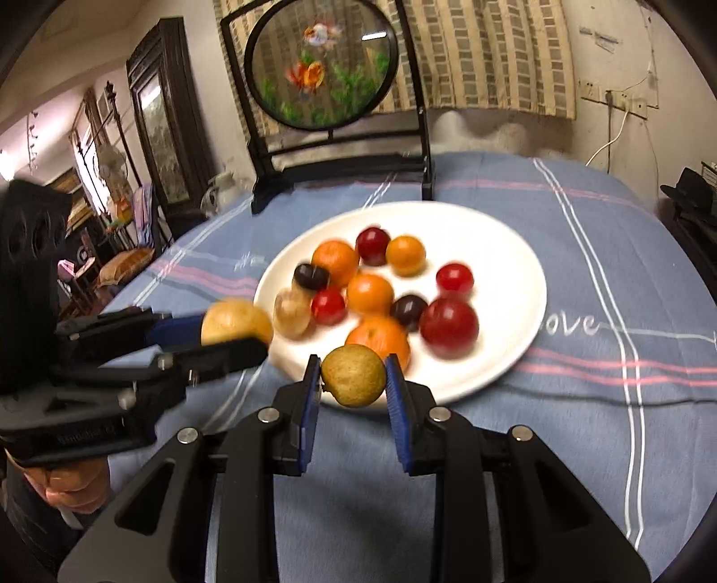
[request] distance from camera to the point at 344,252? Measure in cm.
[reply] 25 centimetres
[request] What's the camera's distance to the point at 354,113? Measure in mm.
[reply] 405 millimetres
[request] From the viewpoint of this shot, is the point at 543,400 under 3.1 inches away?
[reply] no
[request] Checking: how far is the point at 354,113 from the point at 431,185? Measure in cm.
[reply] 19 centimetres
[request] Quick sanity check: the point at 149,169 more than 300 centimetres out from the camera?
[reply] no
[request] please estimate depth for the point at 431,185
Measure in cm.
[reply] 40 centimetres
